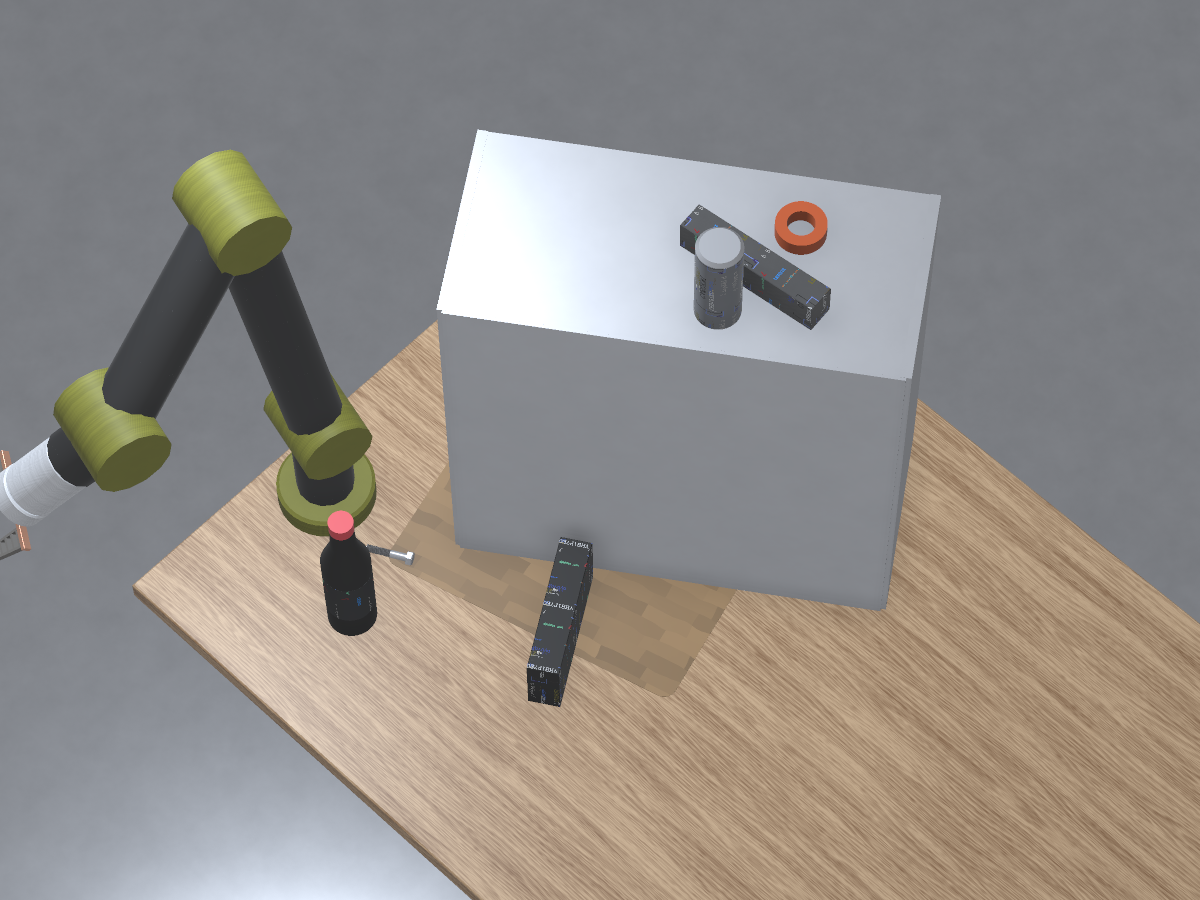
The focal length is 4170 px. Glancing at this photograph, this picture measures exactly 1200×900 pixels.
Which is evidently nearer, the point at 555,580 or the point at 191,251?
the point at 191,251

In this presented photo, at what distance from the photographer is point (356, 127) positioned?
252.34 inches

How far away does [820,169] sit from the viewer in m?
6.365

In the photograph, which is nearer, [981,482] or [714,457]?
[714,457]

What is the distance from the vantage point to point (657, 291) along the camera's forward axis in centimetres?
459.6

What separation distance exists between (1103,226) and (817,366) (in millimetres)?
1856

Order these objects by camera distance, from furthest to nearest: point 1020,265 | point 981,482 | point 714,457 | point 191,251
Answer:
point 1020,265
point 981,482
point 714,457
point 191,251

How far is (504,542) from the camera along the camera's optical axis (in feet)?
16.495

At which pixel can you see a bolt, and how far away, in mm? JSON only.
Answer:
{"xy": [392, 554], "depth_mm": 5042}

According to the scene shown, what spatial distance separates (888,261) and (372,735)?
0.866 meters

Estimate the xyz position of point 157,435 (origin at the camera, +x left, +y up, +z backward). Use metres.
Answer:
(0.476, 0.016, -4.489)

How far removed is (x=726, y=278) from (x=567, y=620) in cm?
60.6

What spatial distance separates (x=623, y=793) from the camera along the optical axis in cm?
489.7

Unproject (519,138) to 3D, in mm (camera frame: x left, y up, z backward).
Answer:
(91, 351, -4697)

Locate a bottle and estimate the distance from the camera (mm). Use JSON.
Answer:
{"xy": [347, 578], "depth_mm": 4878}

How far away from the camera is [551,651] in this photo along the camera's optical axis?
16.047ft

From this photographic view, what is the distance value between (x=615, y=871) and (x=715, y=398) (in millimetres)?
595

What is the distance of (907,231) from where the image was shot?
4.632 meters

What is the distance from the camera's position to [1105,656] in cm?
498.1
